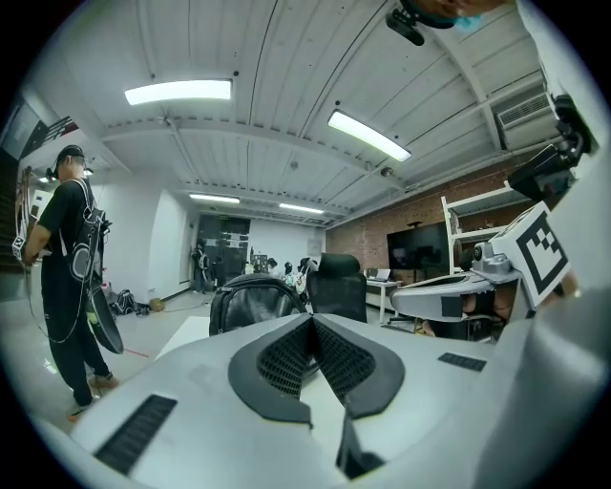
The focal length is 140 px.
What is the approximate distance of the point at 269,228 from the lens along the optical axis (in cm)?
466.4

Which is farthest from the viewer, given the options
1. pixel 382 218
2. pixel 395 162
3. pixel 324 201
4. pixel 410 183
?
pixel 324 201

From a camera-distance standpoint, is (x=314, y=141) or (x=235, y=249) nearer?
(x=314, y=141)

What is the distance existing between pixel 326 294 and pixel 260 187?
3229mm

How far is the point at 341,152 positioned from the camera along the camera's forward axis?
6.858 feet

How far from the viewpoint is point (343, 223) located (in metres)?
4.590

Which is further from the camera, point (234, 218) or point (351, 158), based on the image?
point (234, 218)

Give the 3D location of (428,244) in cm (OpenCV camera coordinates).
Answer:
(198.1, 1.3, 200.0)

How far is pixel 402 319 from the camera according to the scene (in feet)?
7.201

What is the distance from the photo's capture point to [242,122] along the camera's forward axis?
151.3 cm

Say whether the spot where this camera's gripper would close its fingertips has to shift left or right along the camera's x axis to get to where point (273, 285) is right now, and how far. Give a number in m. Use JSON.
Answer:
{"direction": "left", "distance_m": 0.112}

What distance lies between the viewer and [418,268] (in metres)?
2.121

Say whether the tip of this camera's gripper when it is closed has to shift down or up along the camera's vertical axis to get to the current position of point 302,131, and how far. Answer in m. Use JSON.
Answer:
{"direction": "up", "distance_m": 1.645}

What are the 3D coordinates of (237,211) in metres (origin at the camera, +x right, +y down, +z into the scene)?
(-2.259, -1.035, 4.250)

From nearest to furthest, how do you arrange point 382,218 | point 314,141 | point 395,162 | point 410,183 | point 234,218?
point 314,141 < point 395,162 < point 410,183 < point 382,218 < point 234,218

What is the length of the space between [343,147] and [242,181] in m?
2.329

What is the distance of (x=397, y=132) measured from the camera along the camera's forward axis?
5.038 feet

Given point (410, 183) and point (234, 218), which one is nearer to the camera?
point (410, 183)

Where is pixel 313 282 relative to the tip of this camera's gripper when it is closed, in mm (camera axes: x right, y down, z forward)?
(26, 205, 850)

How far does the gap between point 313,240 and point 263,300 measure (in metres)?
4.793

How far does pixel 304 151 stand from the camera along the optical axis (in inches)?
74.49

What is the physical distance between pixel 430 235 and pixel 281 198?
3.425 metres

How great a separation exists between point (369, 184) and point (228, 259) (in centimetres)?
459.4

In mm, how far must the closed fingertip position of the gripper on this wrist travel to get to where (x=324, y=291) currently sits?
896

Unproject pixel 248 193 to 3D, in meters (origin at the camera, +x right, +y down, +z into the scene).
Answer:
(-1.526, -1.296, 3.418)

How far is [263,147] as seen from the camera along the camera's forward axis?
204.3cm

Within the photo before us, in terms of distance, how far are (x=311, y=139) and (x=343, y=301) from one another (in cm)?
218.5
